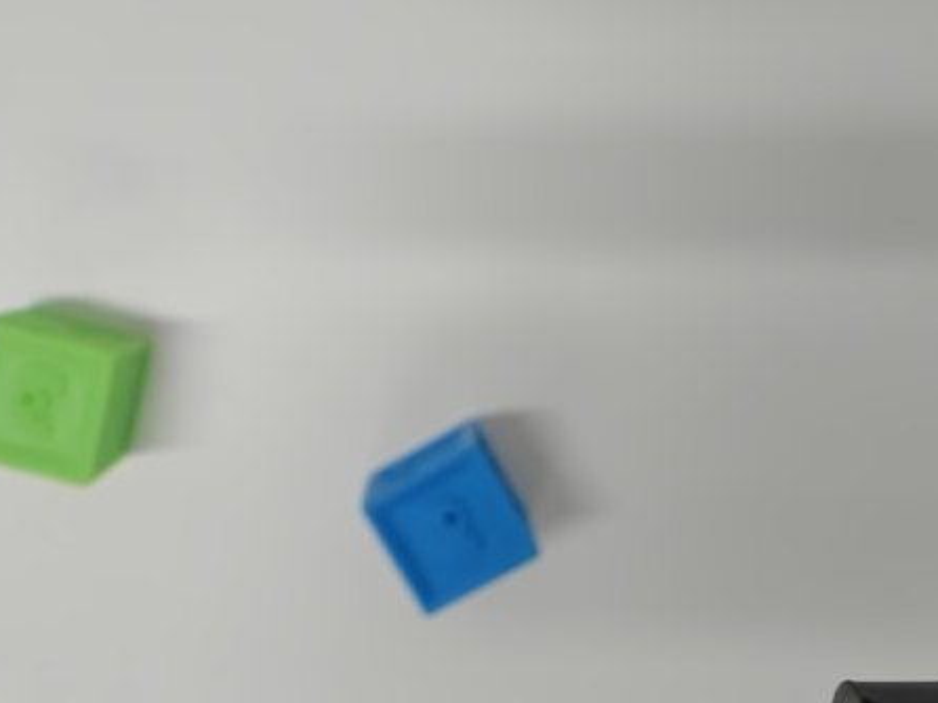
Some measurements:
i want the blue cube at <446, 514> where the green cube at <55, 382> is. how far left/right, up/down and forward/back in camera terms? Report lengths in millimeters.
Answer:
152mm left; 52mm up; 4mm back.
Is the blue cube at <446, 514> wider than 120mm in width?
Answer:
Nope.
